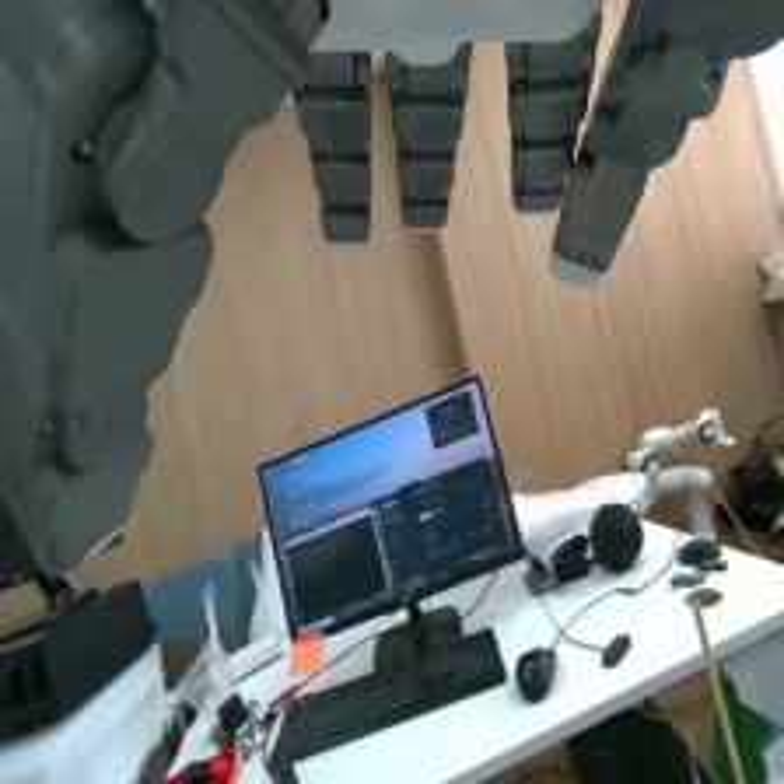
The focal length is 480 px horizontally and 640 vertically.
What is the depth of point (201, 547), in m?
2.70
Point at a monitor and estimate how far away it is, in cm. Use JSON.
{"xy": [397, 509], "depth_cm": 108.3}
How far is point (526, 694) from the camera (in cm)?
77.1
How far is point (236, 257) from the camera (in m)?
2.82
